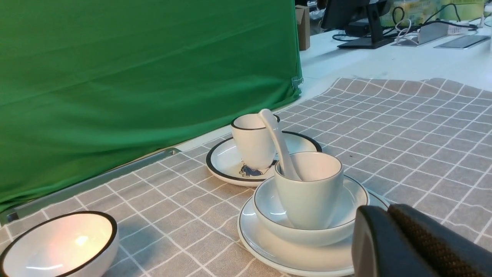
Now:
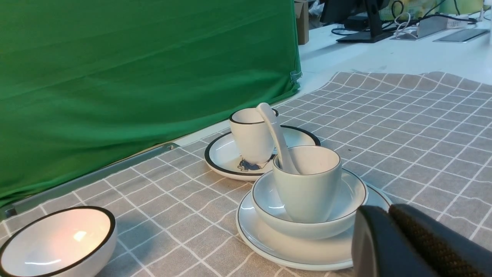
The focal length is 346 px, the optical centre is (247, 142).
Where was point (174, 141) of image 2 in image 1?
[176, 146]
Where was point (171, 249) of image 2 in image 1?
[172, 255]
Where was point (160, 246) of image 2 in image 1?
[161, 251]
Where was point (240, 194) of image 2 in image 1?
[241, 199]
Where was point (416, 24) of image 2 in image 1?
[416, 31]
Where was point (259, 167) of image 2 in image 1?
[260, 172]
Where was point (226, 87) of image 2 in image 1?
[228, 92]
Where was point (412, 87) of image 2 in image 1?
[413, 94]
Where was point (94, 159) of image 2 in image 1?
[96, 164]
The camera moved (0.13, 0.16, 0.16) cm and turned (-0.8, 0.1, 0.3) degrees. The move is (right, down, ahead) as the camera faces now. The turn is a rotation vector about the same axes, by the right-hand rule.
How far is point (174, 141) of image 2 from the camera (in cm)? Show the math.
Match in image 1: (176, 146)
Lens distortion: small
Corrected for the turn = (176, 146) rotated by (0.8, -0.1, -0.3) degrees = (175, 142)
Parallax in x = 175 − 174 = 1 px, too small to triangulate
Depth by eye ≈ 67.8 cm
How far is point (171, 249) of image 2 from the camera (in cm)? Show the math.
Match in image 1: (172, 255)
Lens distortion: small
Corrected for the turn = (172, 255) rotated by (0.8, -0.1, -0.3) degrees = (172, 250)
Parallax in x = 172 − 171 = 1 px, too small to triangulate
Depth by eye ≈ 39.5 cm
